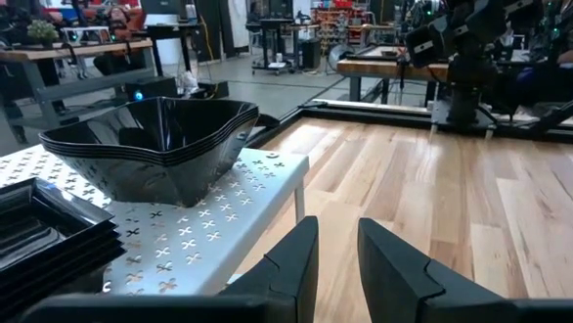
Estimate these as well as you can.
Prompt: sideways offset the glossy black mini plate seen at (49, 219) vs gripper
Give it in millimetres. Reply in plain English.
Response: For the fingers to line up with the glossy black mini plate seen at (49, 219), the hand should shift 118 mm left.

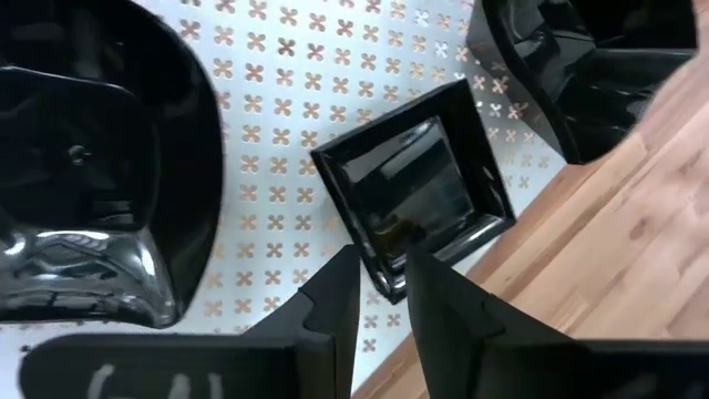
Prompt: sideways offset the small square black plate seen at (410, 172) vs gripper
Give it in millimetres. Reply in plain English.
Response: For the fingers to line up with the small square black plate seen at (410, 172), the hand should shift 10 mm right.

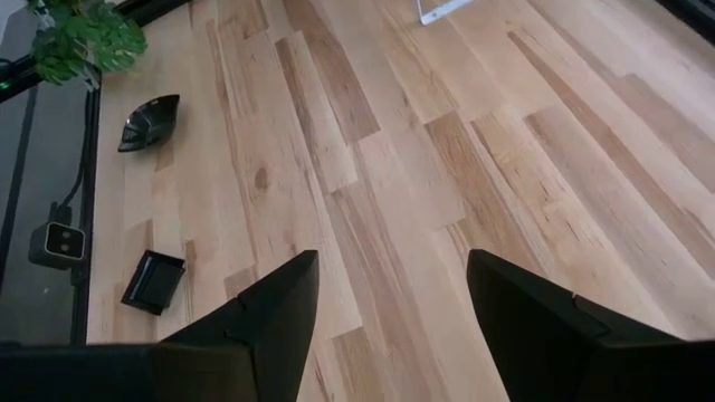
Prompt: sideways offset the small square black plate seen at (150, 290) vs gripper
Give it in millimetres. Reply in plain English.
Response: For the fingers to line up with the small square black plate seen at (150, 290), the hand should shift 245 mm left.

